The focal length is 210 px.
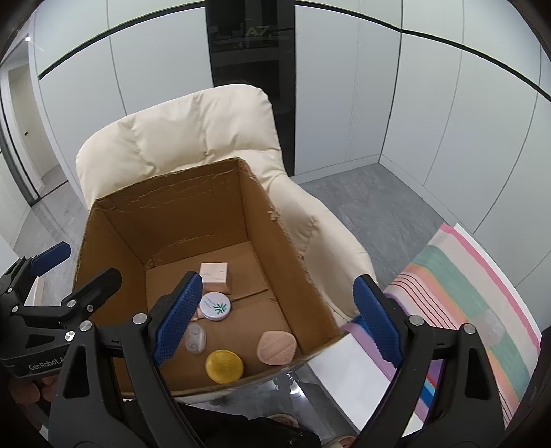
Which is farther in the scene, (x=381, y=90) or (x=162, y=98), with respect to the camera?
(x=381, y=90)

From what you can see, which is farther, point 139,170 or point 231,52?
point 231,52

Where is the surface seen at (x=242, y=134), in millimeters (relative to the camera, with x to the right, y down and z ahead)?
(-77, -191, 461)

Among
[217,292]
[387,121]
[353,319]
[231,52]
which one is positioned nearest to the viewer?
[353,319]

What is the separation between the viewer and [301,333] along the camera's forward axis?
0.27 meters

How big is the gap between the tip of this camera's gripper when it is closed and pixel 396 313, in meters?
0.07

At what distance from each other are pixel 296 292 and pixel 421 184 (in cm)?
135.1

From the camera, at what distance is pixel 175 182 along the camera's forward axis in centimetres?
32.0

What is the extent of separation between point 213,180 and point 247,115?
20.3 centimetres

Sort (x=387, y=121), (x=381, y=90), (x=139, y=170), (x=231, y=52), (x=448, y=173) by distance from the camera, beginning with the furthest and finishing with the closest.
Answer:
(x=387, y=121) > (x=381, y=90) > (x=448, y=173) > (x=231, y=52) > (x=139, y=170)

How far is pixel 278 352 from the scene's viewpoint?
0.988 ft

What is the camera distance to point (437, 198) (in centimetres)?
106.0

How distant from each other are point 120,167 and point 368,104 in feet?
4.21

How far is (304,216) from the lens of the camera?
0.40m

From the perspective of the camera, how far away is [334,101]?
982 mm

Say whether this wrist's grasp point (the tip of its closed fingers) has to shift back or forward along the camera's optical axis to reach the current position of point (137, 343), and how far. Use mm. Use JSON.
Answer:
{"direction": "back", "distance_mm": 75}

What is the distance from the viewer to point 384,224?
1.05 m

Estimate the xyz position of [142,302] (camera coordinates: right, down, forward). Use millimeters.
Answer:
(-273, 174, 348)

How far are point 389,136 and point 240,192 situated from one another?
135.6 centimetres

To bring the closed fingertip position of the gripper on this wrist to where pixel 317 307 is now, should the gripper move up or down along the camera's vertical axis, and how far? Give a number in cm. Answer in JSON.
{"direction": "down", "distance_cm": 4.8}

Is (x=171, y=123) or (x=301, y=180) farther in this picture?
(x=301, y=180)

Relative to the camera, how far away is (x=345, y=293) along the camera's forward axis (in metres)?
0.34

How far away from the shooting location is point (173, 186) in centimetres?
32.5

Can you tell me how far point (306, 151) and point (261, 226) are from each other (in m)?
0.93

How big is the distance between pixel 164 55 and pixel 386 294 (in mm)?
991

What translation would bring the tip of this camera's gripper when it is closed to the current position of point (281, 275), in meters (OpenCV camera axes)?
(0.007, 0.043, 0.157)

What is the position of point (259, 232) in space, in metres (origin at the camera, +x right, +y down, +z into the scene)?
(-0.028, 0.024, 0.349)
